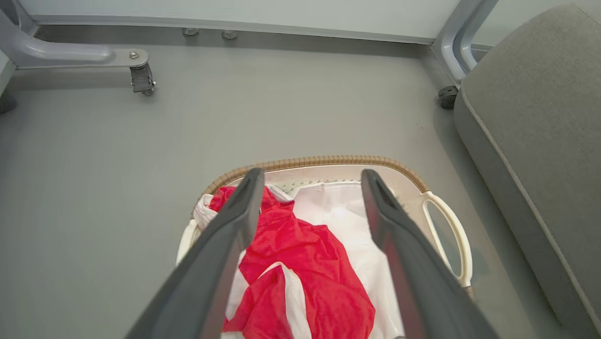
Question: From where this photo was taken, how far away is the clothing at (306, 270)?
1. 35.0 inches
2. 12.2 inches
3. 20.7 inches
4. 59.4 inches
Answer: 2

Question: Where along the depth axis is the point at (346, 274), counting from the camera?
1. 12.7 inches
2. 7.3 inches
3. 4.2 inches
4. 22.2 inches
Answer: 1

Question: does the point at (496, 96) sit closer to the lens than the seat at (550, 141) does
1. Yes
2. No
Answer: 2

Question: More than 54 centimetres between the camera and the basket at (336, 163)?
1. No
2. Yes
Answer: 1

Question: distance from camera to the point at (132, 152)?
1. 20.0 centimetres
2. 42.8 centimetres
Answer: 2

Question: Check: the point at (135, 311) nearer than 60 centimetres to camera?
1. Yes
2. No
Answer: 1

